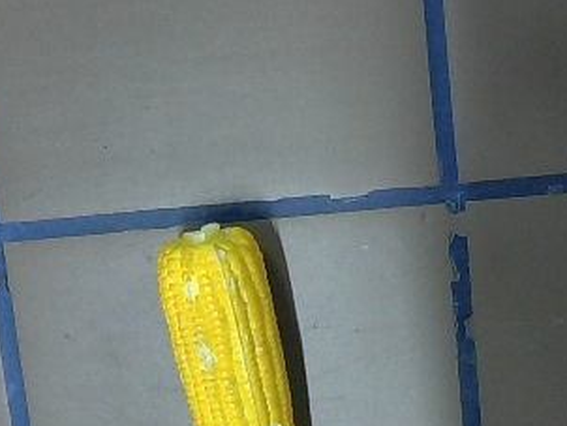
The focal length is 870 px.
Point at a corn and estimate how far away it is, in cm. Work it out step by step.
Position in the image: (216, 299)
Edges: (192, 413), (287, 391)
Span in pixels = √((287 − 192)² + (413 − 391)²) = 98 px
Physical span ≈ 4.7 cm
Distance from the camera = focal length × physical span / span in pixels = 870 × 4.7 / 98 = 41.7 cm
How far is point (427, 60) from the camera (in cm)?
43.9
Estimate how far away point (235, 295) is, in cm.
41.1
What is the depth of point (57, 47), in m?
0.438
